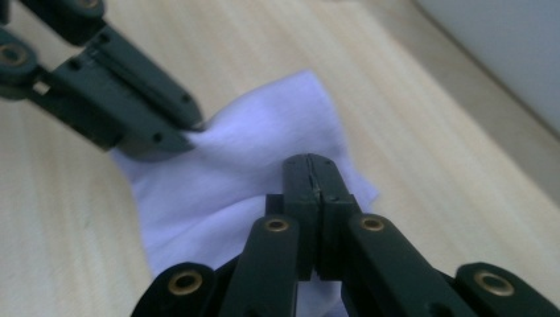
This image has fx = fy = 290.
Q: At what distance from the camera does the cloth at (226,173) appear in centimeters? Tell me briefly.
A: From the viewpoint of this photo, the cloth at (226,173) is 10.0 cm away.
Q: Quick one: pixel (110,268) or pixel (300,37), which is farther out from the camera? Tell me briefly.
A: Of pixel (300,37) and pixel (110,268), the one farther from the camera is pixel (300,37).
Q: If you stretched a string from pixel (398,120) straight to the cloth at (226,173), how long would it be in centimeters? Tell me briefly.
A: The actual distance between pixel (398,120) and the cloth at (226,173) is close to 9.7 cm.
Q: How much distance separates the camera from pixel (225,234) in centimeters? Tell me briefly.
A: The camera sees pixel (225,234) at a depth of 10.0 cm.
Q: Next, the distance between pixel (135,73) and pixel (110,268). Measure in centimeters. Tell me briefly.
A: Taking depth into account, pixel (135,73) and pixel (110,268) are 8.2 cm apart.
